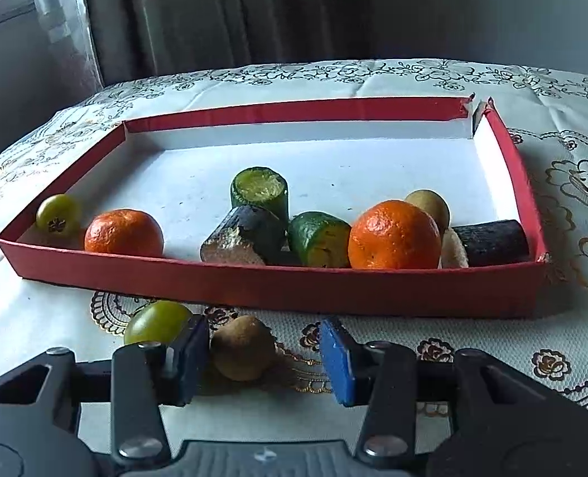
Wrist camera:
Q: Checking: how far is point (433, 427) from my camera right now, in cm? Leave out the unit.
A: 14
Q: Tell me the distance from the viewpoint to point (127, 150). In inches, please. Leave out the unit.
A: 14
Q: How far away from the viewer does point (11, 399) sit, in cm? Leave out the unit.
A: 7
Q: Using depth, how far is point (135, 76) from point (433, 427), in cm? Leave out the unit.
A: 80
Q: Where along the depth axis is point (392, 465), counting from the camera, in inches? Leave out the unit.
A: 2
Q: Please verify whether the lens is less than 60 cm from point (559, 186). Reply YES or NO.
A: YES.
